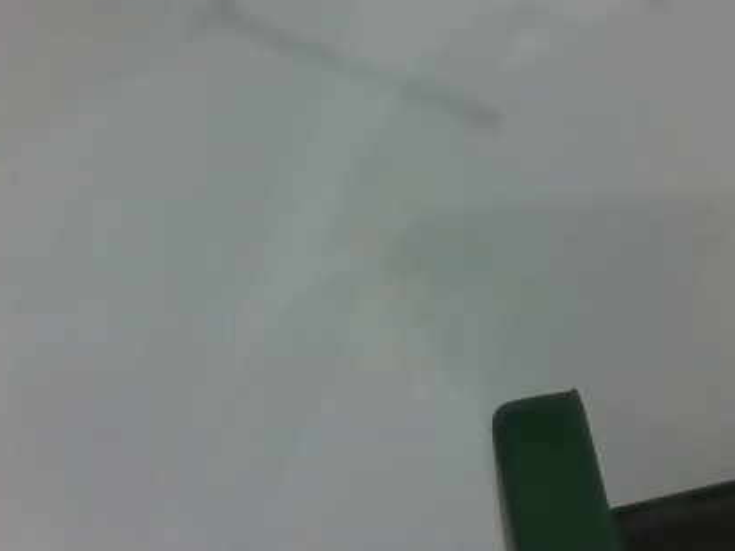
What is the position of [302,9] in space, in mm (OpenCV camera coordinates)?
(-24, -98, 402)

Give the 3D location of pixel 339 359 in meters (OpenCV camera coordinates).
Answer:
(-0.008, 0.026, 0.330)

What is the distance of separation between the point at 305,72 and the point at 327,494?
0.156 meters

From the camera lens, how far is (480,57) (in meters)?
0.354

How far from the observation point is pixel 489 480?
291mm

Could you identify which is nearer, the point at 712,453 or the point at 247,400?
the point at 712,453

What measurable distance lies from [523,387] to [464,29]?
129 millimetres

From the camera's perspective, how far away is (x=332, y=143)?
367 mm

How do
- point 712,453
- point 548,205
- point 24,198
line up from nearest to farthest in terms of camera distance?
point 712,453 → point 548,205 → point 24,198

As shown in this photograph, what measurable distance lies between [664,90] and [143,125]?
197 mm

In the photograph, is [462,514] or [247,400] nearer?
[462,514]

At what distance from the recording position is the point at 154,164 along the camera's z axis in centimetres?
40.4

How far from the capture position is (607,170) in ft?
1.035

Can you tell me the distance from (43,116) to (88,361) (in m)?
0.124

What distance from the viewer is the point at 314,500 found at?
313 millimetres

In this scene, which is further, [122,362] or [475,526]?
[122,362]

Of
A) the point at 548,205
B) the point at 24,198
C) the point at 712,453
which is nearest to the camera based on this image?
the point at 712,453

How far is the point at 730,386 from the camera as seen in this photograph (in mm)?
274

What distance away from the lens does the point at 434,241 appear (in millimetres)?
332

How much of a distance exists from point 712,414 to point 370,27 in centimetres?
18.3

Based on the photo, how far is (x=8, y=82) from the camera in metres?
0.467

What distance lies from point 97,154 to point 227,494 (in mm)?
161

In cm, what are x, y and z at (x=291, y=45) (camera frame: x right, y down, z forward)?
(-2.8, -8.4, 39.7)
